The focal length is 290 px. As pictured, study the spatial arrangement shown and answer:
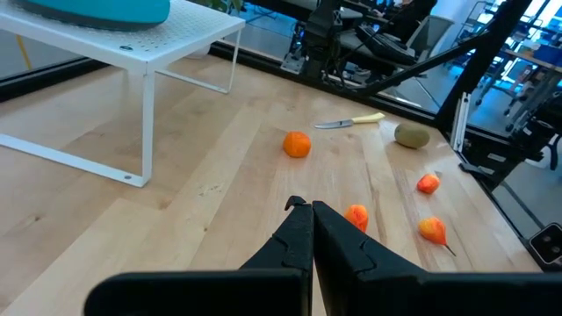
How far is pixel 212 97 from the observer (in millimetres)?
517

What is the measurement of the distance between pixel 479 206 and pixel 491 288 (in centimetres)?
51.9

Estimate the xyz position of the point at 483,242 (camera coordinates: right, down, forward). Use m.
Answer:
(0.271, 0.111, 0.380)

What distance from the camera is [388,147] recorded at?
1.819 ft

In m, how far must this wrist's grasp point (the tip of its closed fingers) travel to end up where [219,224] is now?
0.194

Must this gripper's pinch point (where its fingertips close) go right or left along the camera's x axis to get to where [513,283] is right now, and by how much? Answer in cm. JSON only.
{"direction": "right", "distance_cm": 1.8}

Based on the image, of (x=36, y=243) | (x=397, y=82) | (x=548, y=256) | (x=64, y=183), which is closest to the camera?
(x=36, y=243)

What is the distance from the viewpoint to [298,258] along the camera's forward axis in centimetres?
6.3

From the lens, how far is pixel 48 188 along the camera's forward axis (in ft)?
0.858

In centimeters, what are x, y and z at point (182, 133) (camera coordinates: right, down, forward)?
(-14.1, -3.8, 39.7)

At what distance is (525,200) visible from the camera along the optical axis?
2.483 m

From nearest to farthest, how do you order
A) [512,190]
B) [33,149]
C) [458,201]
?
[33,149] → [458,201] → [512,190]

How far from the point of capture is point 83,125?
35.3 centimetres

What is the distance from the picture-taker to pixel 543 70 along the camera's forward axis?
356.3 centimetres

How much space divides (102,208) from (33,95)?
9.58 inches

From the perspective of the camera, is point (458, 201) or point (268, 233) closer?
point (268, 233)

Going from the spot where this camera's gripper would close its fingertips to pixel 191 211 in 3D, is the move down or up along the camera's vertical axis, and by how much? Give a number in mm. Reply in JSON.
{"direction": "down", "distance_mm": 32}

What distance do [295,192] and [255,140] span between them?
0.122 m

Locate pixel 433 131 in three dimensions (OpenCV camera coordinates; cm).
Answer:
(38.0, -7.5, 71.6)

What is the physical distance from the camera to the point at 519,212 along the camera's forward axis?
225.0cm

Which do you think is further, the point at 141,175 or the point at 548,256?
the point at 548,256

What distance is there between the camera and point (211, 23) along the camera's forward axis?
0.390 metres

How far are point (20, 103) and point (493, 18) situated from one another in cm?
85.5

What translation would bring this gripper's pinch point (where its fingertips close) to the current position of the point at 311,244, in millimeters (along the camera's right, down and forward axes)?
(-3, 2, -38)

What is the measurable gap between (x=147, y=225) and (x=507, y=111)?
16.548ft

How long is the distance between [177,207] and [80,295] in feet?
0.353

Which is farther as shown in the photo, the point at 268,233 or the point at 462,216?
the point at 462,216
